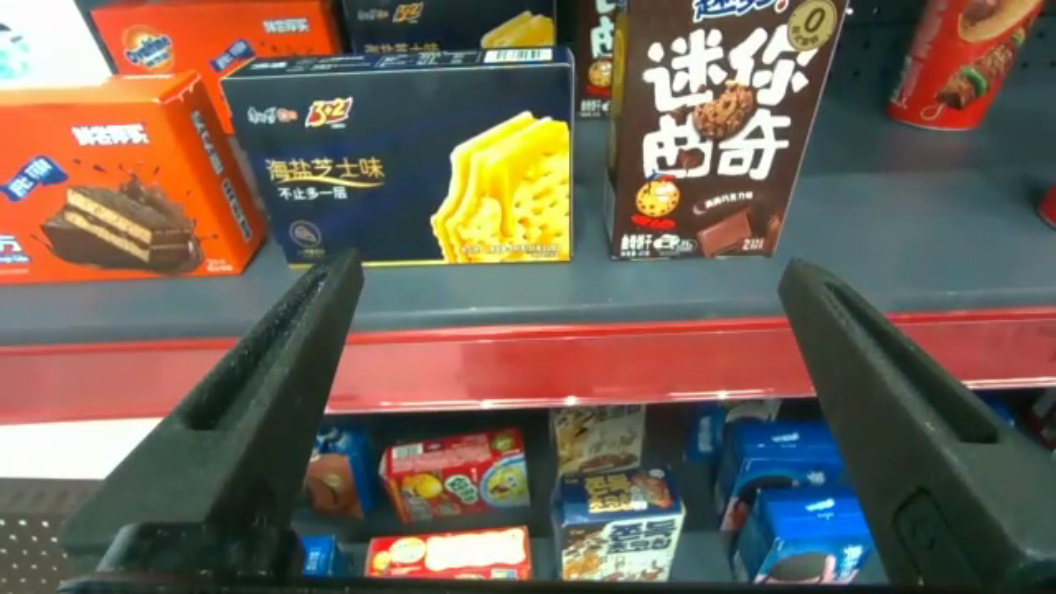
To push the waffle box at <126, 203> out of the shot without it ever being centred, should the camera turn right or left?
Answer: Right.
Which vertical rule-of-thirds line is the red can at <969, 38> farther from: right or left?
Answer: Left.
